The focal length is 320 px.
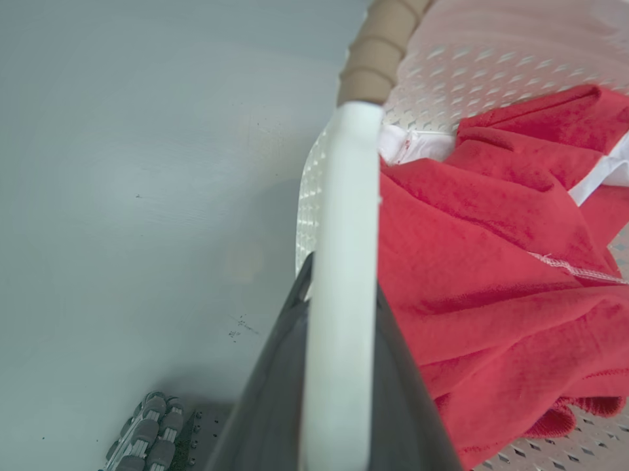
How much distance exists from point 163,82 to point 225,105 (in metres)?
0.068

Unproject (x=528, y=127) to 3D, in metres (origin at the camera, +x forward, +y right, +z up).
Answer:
(0.176, 0.123, 0.062)

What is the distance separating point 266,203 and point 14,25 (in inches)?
11.89

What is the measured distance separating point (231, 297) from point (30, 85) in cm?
29.6

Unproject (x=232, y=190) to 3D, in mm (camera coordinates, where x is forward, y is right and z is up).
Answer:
(373, -93, 52)

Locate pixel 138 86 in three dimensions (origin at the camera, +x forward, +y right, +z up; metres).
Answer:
(0.351, -0.187, 0.160)

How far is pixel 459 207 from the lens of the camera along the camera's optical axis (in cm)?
15.6

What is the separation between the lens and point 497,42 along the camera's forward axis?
132mm

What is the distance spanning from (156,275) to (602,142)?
393mm

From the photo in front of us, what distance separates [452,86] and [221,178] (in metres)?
0.274

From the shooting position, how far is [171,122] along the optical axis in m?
0.360

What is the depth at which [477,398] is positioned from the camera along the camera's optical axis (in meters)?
0.138

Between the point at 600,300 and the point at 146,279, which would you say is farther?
the point at 146,279

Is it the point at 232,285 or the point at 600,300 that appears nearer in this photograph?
the point at 600,300

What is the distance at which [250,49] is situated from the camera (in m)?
0.368

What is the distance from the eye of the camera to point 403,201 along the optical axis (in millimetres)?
154

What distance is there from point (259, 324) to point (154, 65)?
314 mm

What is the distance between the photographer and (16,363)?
0.318 metres

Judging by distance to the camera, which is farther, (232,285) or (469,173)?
(232,285)

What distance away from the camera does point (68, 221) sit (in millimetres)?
328

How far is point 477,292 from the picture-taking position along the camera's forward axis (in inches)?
5.70
